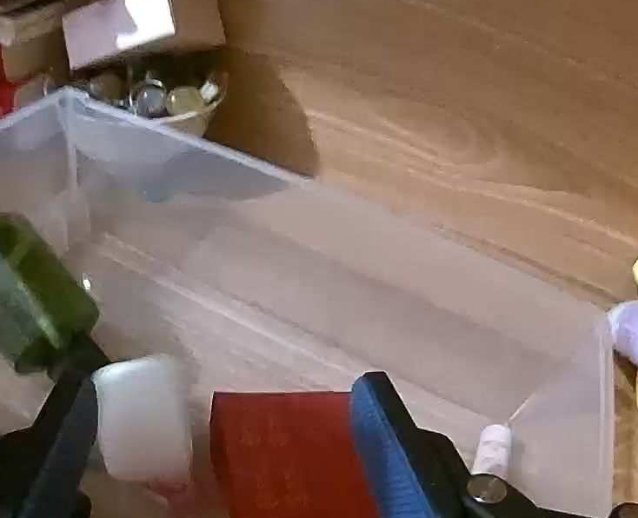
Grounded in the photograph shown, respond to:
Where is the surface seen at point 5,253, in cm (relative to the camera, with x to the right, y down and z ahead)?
(-11.0, -0.2, 16.7)

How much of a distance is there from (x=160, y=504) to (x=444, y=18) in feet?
0.902

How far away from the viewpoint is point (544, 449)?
0.181 metres

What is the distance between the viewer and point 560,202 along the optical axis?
12.15 inches

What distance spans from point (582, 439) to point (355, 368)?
111 mm

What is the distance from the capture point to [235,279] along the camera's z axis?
247 millimetres

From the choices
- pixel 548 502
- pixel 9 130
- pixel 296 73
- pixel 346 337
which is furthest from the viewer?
pixel 296 73

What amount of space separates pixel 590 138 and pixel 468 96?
0.256 feet

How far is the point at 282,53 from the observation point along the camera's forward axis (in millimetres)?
316

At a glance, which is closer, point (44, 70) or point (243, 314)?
point (243, 314)

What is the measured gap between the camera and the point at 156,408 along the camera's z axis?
152mm

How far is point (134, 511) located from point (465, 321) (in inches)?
5.71

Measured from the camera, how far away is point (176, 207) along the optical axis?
23.3 cm

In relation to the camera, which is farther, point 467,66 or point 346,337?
point 467,66

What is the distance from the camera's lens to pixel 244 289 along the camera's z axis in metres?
0.249

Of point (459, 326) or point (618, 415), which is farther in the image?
point (618, 415)

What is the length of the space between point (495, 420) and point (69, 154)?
0.780ft

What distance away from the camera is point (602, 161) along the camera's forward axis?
0.286m

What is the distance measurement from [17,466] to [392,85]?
28.7 cm

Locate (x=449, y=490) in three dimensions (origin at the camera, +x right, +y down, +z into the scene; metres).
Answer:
(0.023, 0.038, 0.082)

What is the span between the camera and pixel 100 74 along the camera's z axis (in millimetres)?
275

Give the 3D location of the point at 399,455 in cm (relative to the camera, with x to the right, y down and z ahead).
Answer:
(1.5, 3.5, 9.2)

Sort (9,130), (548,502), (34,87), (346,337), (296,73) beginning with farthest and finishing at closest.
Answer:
1. (296,73)
2. (34,87)
3. (346,337)
4. (9,130)
5. (548,502)
